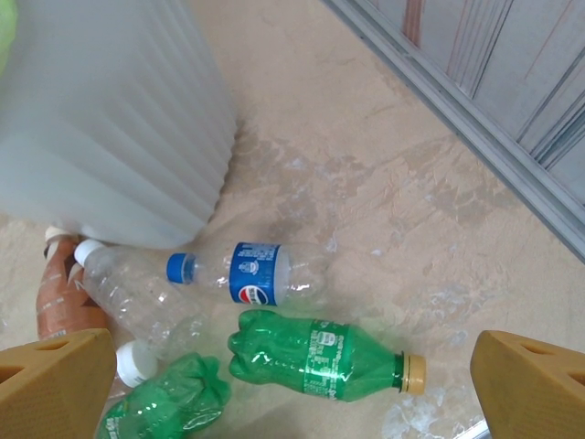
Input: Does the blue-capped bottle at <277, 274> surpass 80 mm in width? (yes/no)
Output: No.
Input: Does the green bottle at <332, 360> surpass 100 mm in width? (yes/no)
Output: No.
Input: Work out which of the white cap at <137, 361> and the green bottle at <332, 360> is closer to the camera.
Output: The green bottle.
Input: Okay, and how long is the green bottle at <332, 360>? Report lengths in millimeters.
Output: 160 mm.
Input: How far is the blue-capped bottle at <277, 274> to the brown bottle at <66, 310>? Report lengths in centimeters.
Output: 21.3 cm.
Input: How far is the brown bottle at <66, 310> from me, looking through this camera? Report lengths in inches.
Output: 13.6 in.
